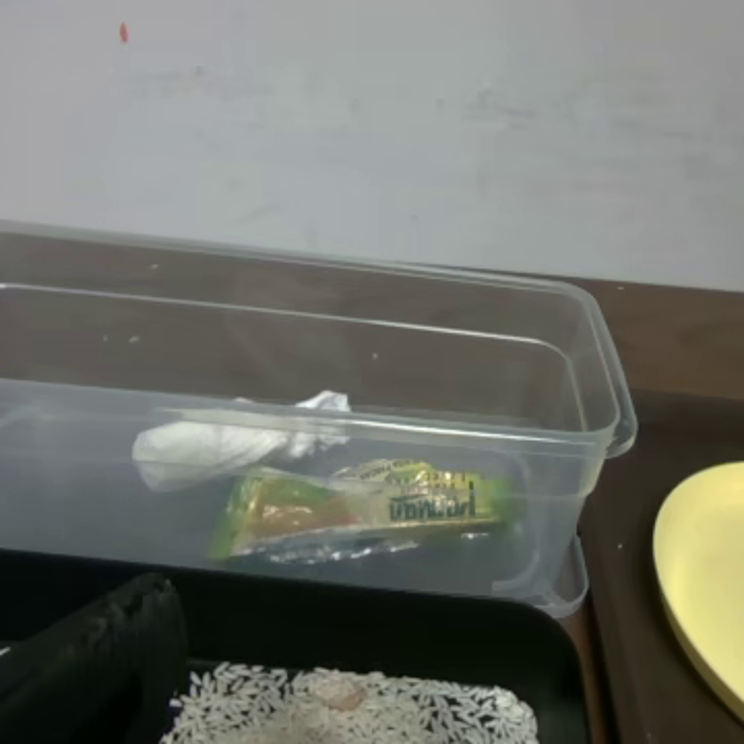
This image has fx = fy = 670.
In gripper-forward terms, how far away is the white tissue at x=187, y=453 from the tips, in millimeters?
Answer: 139 mm.
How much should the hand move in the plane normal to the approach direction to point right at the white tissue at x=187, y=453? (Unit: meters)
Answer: Left: 0.10 m, then down: 0.06 m.
